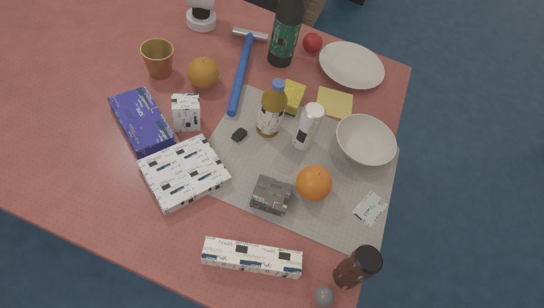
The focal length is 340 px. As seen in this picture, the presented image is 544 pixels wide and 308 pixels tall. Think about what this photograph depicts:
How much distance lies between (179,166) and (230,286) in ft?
0.92

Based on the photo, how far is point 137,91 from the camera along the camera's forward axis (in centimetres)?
84.6

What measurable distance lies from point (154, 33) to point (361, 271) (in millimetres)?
876

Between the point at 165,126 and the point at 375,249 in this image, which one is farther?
the point at 165,126

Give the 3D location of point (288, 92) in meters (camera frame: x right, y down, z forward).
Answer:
(0.045, -0.169, 0.925)

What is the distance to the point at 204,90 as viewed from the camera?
0.93 metres

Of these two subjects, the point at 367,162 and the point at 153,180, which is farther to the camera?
the point at 367,162

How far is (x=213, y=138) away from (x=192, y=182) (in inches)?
5.85

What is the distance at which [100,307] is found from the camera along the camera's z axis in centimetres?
123.4

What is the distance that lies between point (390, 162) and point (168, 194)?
1.855 feet

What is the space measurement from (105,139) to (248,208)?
0.38 m

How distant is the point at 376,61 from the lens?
109.5 cm

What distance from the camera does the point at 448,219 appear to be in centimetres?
168.2

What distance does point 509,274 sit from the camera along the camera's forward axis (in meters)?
1.57

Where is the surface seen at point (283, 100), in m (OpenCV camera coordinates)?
(0.027, -0.123, 0.778)

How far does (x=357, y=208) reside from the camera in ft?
2.64

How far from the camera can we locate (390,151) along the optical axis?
2.890 feet

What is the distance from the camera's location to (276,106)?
2.547 ft

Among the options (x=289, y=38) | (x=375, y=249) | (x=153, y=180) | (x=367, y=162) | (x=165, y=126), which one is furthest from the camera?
(x=289, y=38)

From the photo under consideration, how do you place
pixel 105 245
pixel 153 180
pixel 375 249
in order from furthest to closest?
pixel 153 180 → pixel 105 245 → pixel 375 249

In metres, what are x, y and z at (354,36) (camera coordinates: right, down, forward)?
(0.575, -0.817, 2.370)

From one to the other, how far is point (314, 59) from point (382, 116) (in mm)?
281

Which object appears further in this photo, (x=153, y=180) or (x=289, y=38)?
(x=289, y=38)
